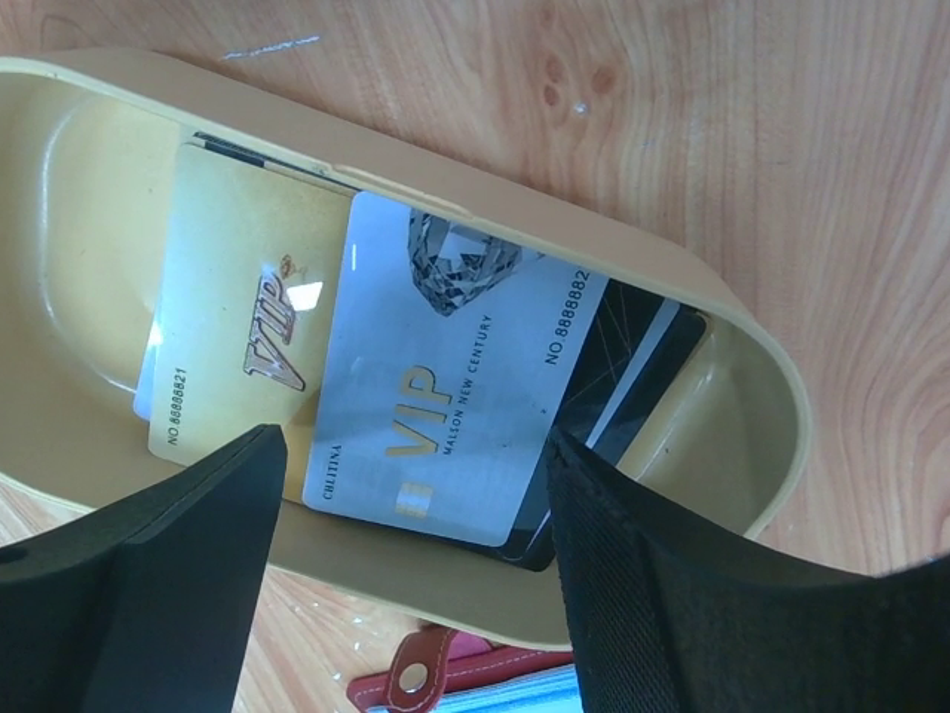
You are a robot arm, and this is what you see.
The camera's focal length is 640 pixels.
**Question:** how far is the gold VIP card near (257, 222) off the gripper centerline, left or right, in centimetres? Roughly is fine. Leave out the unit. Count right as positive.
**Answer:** -3

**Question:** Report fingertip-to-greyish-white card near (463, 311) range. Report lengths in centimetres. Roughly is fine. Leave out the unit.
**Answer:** 3

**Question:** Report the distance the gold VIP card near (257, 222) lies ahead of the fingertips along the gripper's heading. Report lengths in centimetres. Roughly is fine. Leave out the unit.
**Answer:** 3

